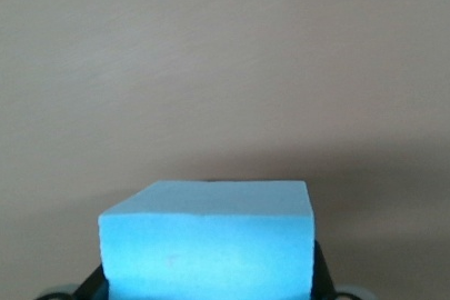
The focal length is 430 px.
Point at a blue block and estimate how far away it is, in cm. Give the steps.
Position in the image: (208, 260)
Edges: (106, 275), (311, 275)
Apparent span = 311 - 106 = 205 px
Physical span: about 6.0 cm
Distance = focal length * physical span / apparent span = 430 * 6.0 / 205 = 12.6 cm
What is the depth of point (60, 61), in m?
0.213
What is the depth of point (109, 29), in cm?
21.3
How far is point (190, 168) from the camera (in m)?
0.212
